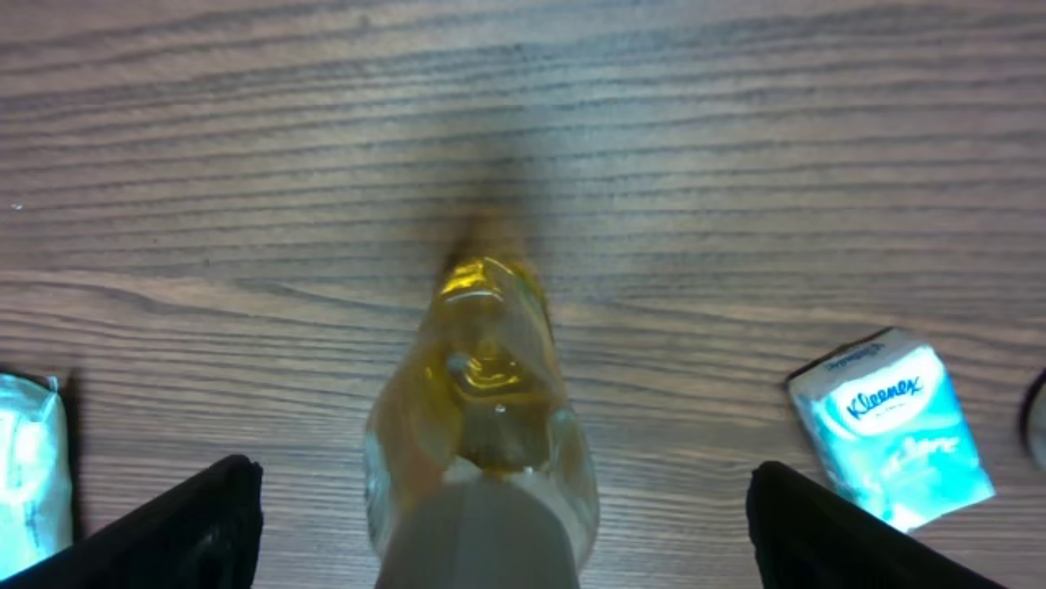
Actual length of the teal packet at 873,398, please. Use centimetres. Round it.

8 centimetres.

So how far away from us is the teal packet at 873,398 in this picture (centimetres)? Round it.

20 centimetres.

